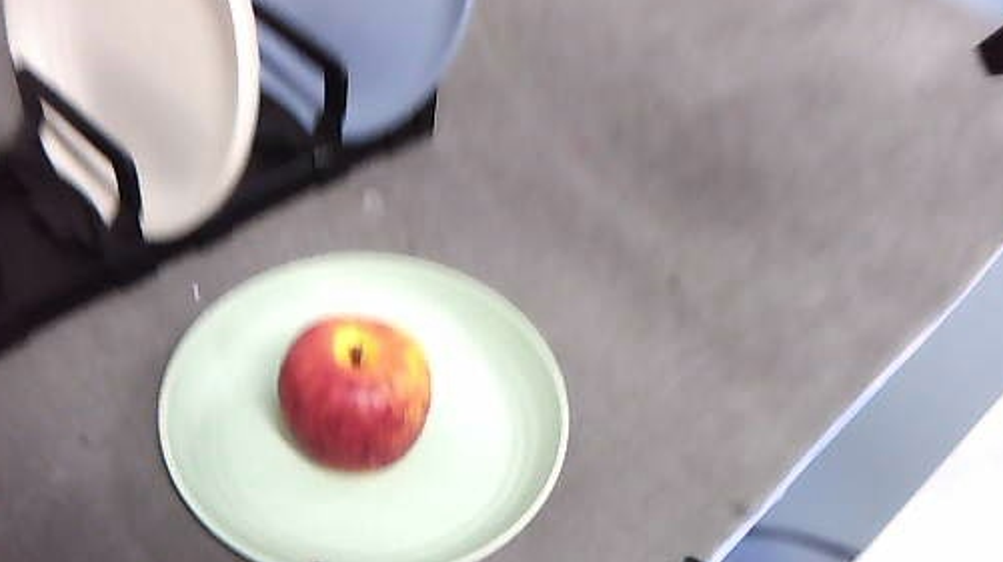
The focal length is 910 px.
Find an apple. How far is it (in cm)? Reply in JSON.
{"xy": [353, 389], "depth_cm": 40.7}
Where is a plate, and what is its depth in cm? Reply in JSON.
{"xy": [471, 471], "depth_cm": 45.8}
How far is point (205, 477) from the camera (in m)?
0.432
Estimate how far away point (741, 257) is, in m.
0.586
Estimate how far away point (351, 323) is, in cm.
43.2
